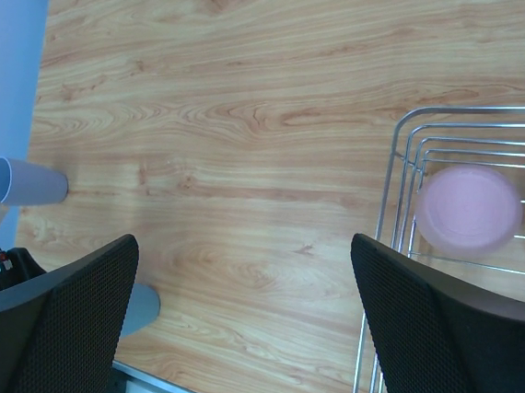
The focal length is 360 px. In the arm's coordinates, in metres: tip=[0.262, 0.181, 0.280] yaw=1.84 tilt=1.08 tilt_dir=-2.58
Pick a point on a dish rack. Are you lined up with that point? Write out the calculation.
Dish rack: at (504, 139)
Spot straight below the gripper: (367, 243)
Gap right in the picture ≈ 0.130 m
Gap up in the picture ≈ 0.096 m
Picture right, in the arm's axes = (cos(yaw), sin(yaw)) = (cos(1.84), sin(1.84)) = (-0.266, 0.964)
Picture up, in the arm's axes = (-sin(yaw), cos(yaw)) = (-0.964, -0.266)
Move = gap right * picture right + gap up * picture up = 0.130 * (-0.266, 0.964) + 0.096 * (-0.964, -0.266) = (-0.127, 0.100) m
New position = tip + move = (0.262, 0.181) + (-0.127, 0.100) = (0.135, 0.281) m
Distance to move = sqrt((-0.127)^2 + 0.100^2) = 0.162 m
Lined up (within 0.02 m)? 0.162 >= 0.02, so no
